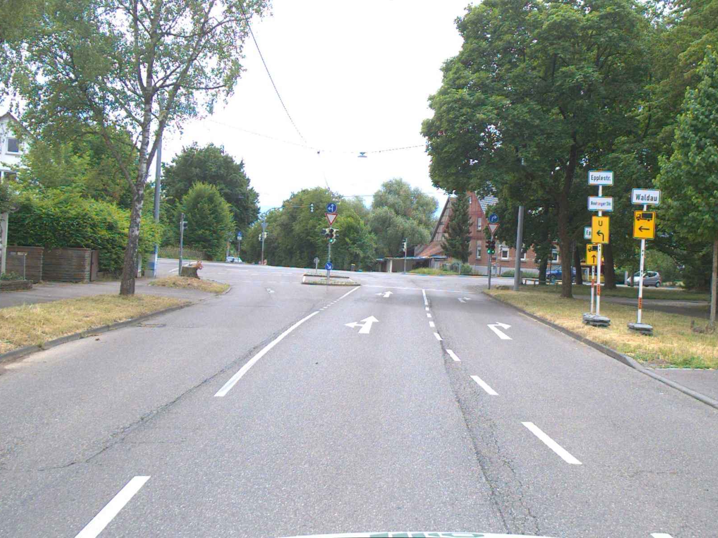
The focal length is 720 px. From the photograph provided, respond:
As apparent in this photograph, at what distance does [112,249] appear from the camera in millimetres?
29611

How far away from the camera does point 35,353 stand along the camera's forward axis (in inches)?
446

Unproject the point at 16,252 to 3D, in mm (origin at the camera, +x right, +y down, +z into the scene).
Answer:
(-11708, -554, 25310)

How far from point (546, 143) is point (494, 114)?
2443 mm

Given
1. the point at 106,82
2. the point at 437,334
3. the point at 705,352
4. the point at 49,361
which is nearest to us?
the point at 49,361

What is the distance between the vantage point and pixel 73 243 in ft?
89.5

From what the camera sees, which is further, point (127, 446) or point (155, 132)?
point (155, 132)

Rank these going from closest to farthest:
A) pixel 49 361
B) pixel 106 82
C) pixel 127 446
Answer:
pixel 127 446 → pixel 49 361 → pixel 106 82

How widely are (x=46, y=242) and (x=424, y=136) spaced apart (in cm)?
1677

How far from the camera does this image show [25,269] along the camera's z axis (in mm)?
24898

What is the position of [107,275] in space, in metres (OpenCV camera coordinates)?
(-10.19, 0.25, 29.83)

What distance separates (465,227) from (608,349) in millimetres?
64915

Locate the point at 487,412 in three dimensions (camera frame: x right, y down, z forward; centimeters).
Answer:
(137, 146, 768)

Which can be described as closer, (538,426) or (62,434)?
(62,434)

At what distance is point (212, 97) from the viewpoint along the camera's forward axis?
74.2ft

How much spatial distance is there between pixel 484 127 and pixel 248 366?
797 inches

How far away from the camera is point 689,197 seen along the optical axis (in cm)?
1647

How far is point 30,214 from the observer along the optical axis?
87.9 feet

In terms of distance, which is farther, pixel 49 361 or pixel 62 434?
pixel 49 361

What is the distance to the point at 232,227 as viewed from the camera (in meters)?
77.5

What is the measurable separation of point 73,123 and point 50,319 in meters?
7.66

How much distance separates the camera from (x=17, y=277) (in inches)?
860

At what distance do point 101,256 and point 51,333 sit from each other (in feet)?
56.5
